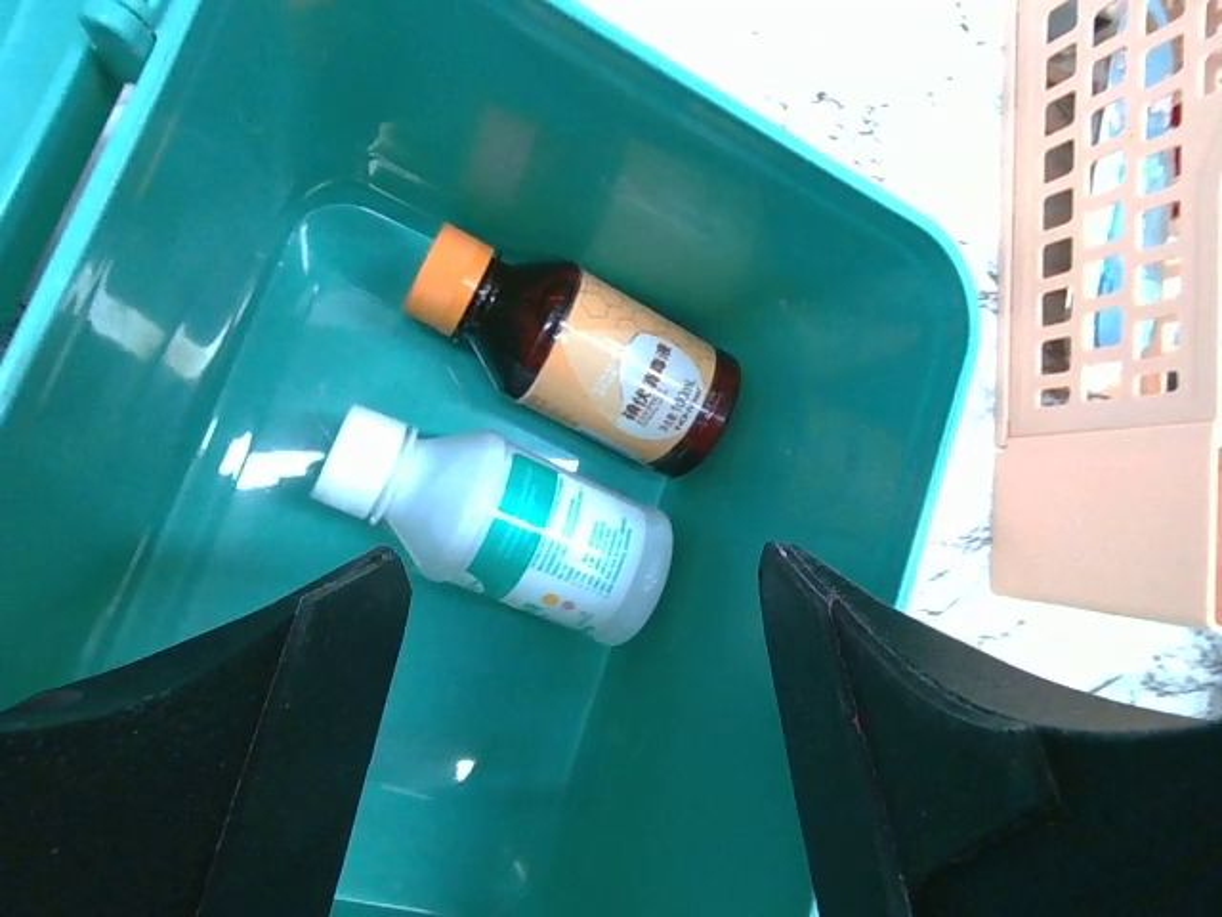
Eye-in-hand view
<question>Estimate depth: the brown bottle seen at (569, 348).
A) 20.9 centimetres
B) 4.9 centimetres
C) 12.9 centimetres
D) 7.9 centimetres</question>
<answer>A</answer>
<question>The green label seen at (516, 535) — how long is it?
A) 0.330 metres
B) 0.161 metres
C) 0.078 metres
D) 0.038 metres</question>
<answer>D</answer>
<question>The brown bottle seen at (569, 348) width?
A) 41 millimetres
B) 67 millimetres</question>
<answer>A</answer>
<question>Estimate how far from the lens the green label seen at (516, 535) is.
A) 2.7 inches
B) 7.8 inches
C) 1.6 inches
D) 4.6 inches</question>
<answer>B</answer>
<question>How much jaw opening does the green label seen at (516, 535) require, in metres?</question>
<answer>0.013 metres</answer>
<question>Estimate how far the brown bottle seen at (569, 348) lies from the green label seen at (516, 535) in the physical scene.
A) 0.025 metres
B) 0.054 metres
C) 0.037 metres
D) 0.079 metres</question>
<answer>B</answer>
